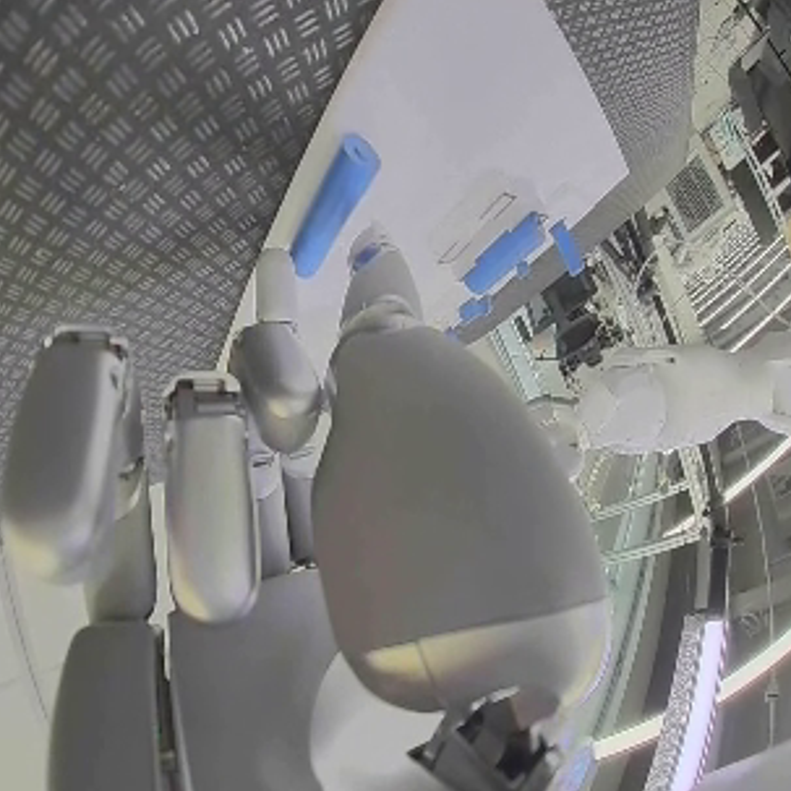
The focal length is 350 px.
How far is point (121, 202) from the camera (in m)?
0.096
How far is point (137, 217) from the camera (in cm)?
10.4
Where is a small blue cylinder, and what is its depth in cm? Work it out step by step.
Position in the image: (335, 207)
Edges: (301, 273), (366, 142)
Size in the image = √((366 − 301)² + (273 − 142)²) = 146 px
True size ≈ 5.1 cm
Distance from the camera = focal length × true size ÷ size in the image = 350 × 5.1 ÷ 146 = 12.2 cm
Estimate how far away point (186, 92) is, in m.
0.080
